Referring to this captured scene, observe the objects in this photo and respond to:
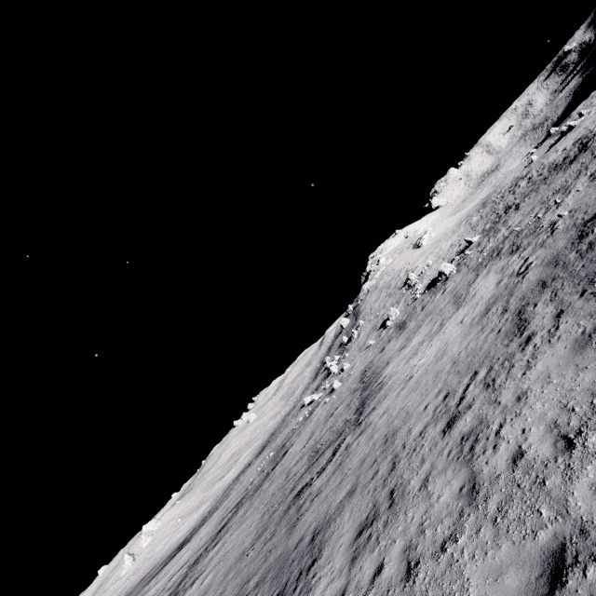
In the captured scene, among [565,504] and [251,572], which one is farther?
[251,572]

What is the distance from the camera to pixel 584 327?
801 centimetres

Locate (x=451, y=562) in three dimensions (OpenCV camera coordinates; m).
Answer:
(2.87, 4.95, 5.59)

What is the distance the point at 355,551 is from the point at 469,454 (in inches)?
163

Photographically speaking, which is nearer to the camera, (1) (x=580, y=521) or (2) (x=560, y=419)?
(1) (x=580, y=521)

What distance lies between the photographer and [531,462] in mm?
5910

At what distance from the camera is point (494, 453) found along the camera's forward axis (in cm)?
693

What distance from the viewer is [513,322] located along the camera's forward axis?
39.4 feet

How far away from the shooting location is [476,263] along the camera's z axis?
27031 mm

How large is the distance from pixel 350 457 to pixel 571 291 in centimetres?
1127

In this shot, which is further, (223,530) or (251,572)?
(223,530)

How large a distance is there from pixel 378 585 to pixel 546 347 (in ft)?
25.0

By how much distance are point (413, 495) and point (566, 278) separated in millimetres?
9978

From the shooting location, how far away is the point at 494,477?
637 cm

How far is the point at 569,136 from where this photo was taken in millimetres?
39469

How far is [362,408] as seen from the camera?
779 inches

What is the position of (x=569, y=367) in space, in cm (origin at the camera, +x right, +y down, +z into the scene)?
(655, 167, 719)

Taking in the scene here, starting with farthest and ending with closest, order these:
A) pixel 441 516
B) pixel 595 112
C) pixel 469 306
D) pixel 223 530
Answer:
pixel 595 112, pixel 223 530, pixel 469 306, pixel 441 516

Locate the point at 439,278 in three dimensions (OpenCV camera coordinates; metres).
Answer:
(17.18, -2.32, 36.28)

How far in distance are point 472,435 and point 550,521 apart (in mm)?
3464

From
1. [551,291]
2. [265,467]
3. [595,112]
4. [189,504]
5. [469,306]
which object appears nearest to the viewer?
[551,291]

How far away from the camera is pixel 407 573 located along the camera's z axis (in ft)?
20.3

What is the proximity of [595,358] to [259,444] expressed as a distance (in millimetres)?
74298
